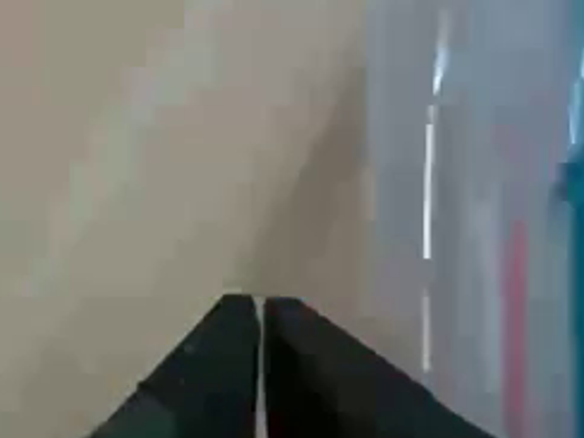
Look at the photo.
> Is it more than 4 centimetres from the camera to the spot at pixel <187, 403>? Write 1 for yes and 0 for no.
1
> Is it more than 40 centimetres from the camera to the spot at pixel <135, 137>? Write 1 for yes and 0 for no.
0
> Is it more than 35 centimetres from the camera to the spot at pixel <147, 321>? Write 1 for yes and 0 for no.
0
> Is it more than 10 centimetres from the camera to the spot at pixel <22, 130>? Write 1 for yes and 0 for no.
1
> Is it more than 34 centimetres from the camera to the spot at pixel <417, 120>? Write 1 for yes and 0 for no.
0
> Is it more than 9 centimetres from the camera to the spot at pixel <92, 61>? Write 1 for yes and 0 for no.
1
